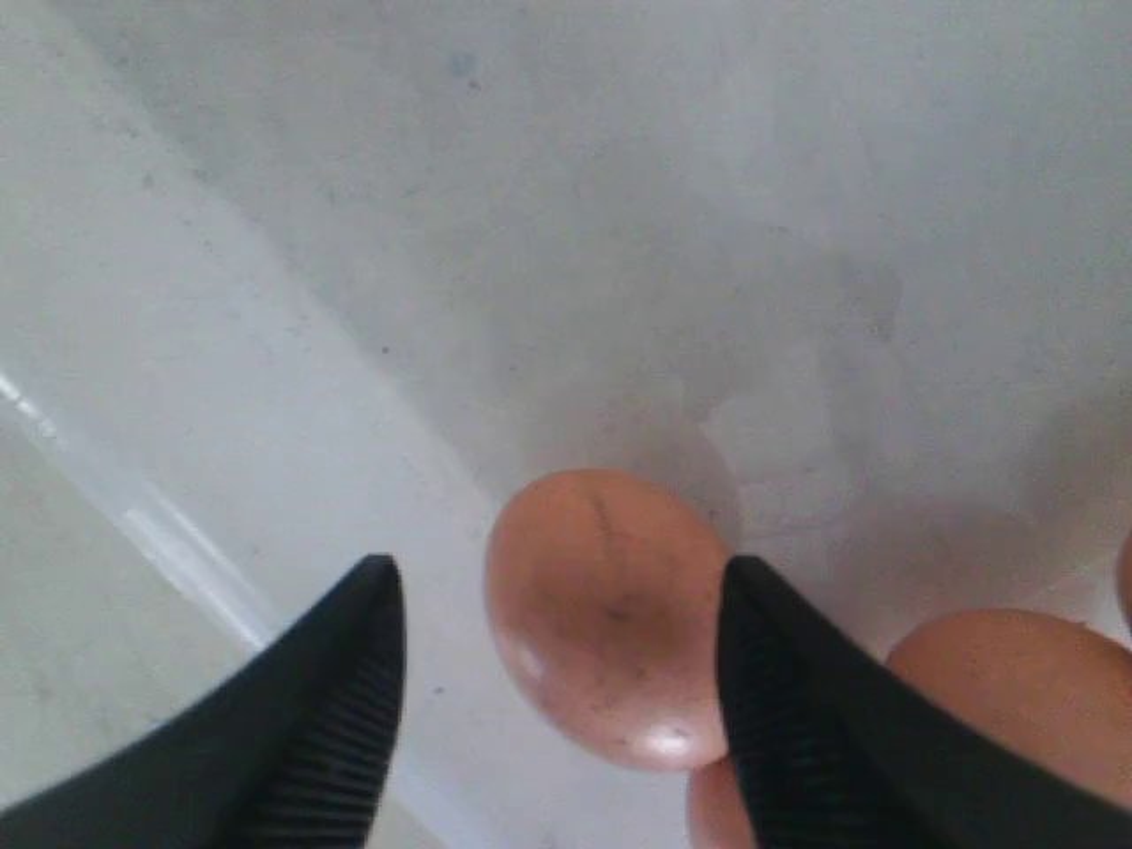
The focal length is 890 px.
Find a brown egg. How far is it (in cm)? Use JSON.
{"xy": [604, 565], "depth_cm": 14.3}
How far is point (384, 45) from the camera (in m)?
0.149
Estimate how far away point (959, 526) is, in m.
0.176
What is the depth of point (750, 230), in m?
0.158
